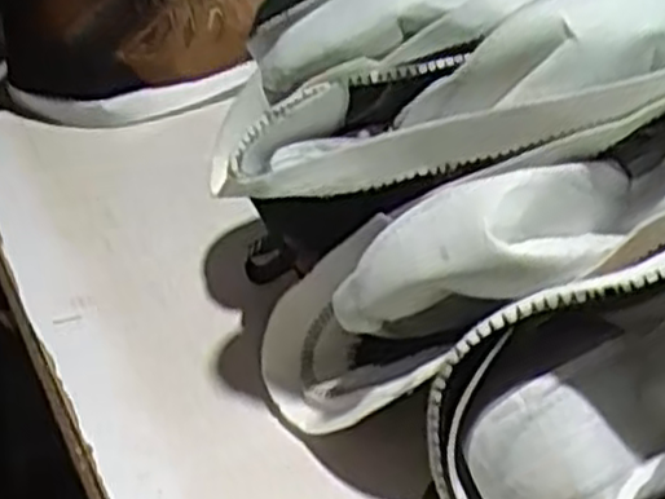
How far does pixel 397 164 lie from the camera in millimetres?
440

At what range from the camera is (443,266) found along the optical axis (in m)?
0.42

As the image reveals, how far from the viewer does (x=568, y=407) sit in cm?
35.9

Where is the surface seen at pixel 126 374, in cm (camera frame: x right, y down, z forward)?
(-11.3, 6.9, 52.7)

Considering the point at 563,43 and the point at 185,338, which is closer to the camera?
the point at 563,43

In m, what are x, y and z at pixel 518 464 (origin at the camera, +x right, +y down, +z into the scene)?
(0.070, 0.081, 0.356)

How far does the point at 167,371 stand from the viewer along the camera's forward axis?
52.4cm

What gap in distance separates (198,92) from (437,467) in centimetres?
47.9

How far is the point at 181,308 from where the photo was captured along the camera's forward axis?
0.57 meters

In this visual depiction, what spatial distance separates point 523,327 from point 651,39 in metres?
0.17

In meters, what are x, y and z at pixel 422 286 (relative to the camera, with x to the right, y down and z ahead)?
(0.040, 0.016, 0.424)

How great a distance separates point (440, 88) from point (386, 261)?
104 millimetres

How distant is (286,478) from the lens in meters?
0.47

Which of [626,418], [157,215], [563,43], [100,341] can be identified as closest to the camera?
[626,418]

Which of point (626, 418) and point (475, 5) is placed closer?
point (626, 418)

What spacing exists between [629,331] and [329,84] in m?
0.21

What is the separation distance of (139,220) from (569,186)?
0.33m

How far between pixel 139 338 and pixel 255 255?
80mm

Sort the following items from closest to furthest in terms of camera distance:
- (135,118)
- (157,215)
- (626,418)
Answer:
(626,418)
(157,215)
(135,118)

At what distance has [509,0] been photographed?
51.2cm

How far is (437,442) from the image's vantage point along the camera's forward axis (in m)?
0.36

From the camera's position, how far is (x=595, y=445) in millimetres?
354

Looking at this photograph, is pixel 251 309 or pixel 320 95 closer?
pixel 320 95
